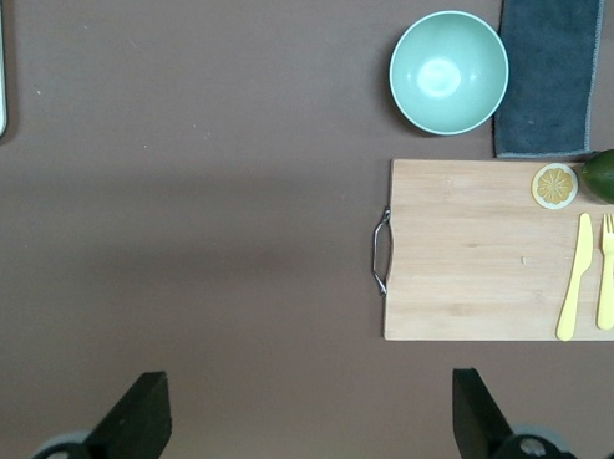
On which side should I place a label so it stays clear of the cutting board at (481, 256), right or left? left
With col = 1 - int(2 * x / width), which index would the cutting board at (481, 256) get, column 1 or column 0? column 0
